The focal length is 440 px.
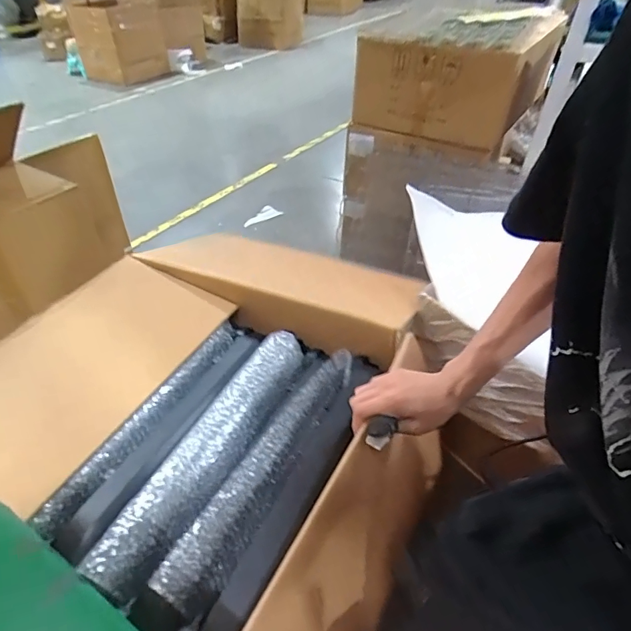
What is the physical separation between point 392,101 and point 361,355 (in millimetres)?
1014

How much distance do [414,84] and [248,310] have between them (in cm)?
96.8

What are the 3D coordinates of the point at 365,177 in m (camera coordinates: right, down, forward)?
(0.161, -0.452, 1.538)

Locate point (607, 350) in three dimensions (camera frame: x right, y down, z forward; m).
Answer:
(0.171, 0.022, 0.270)

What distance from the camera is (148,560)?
46.5 cm

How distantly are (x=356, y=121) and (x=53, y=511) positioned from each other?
139.7 cm

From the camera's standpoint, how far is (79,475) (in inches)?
21.02

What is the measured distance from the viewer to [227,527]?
0.486 meters

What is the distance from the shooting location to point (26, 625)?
0.170 m

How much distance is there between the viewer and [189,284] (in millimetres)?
822

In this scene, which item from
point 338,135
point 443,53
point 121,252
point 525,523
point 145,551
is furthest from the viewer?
point 338,135

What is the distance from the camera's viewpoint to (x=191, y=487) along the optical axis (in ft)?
1.721

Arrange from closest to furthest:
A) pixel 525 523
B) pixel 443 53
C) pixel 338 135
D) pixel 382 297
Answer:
pixel 525 523 < pixel 382 297 < pixel 443 53 < pixel 338 135

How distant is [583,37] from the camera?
1.159 metres

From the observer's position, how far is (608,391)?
0.272m

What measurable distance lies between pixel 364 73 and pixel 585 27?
0.566 metres

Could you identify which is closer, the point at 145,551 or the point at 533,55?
the point at 145,551

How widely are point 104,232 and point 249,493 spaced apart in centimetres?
132.5

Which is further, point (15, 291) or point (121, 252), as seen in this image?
point (121, 252)

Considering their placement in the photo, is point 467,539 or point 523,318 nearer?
point 467,539

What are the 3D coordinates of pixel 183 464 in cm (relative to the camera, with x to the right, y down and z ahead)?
(-16.8, 19.1, 53.9)

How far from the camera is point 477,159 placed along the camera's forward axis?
1419 mm

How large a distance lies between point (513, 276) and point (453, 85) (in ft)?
2.390
